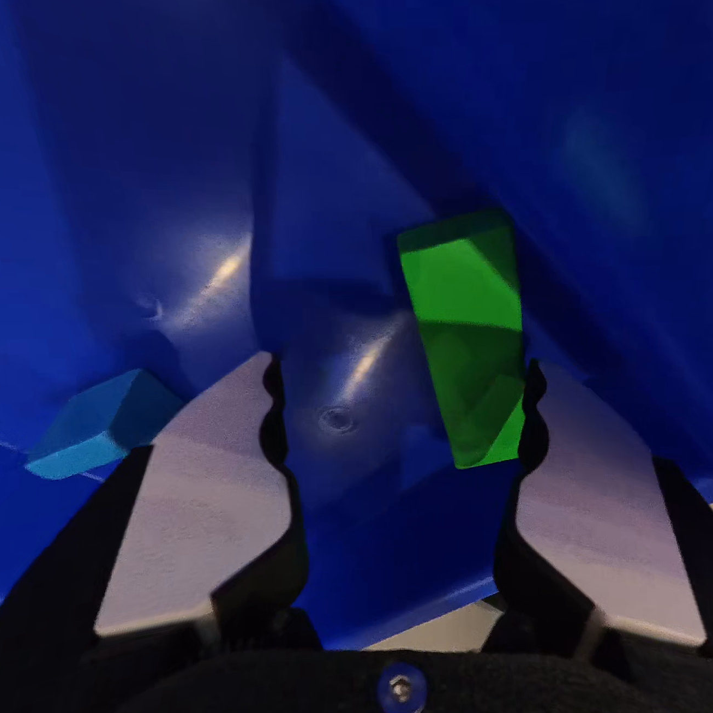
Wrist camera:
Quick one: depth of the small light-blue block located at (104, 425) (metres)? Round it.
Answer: 0.13m
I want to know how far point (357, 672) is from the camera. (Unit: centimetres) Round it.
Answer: 5cm
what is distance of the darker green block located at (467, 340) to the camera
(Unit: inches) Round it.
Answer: 5in
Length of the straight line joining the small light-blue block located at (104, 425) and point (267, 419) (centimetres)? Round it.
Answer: 6cm
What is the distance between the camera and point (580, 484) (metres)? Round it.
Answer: 0.08m
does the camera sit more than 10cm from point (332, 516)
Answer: yep
